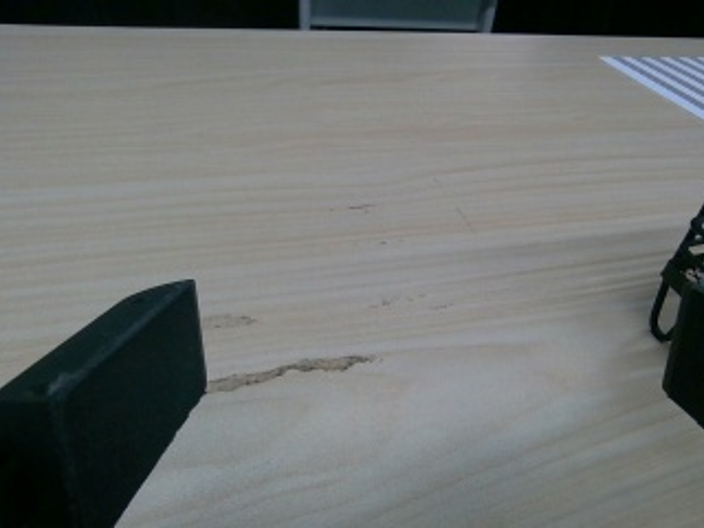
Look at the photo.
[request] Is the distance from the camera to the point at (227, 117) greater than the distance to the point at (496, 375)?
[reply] Yes.
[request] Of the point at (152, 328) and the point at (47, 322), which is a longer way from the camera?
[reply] The point at (47, 322).
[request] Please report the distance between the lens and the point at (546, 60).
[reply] Around 0.389 m.
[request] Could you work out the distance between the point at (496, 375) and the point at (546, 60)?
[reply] Around 0.338 m.
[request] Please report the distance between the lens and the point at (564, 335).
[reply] Around 0.164 m.
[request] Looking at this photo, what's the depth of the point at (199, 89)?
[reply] Around 0.303 m.
